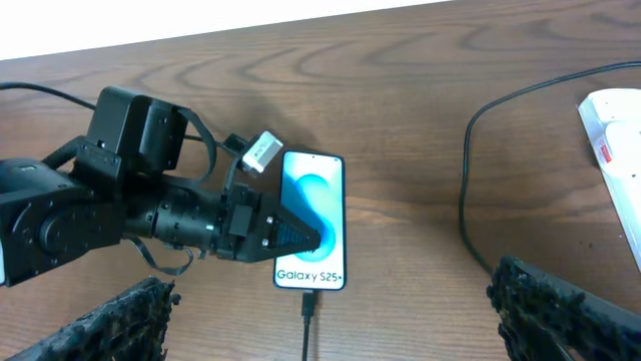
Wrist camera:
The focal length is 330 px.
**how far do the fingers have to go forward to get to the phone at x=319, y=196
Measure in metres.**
~0.271 m

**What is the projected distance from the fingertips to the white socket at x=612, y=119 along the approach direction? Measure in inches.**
~10.3 in

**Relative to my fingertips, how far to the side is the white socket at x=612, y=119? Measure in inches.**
12.0 in right

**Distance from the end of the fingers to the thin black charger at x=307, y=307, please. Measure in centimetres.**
~26.2 cm

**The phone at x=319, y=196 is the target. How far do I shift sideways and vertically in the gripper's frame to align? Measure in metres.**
0.001 m right, then 0.107 m down

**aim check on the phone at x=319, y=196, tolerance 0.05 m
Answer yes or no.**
no

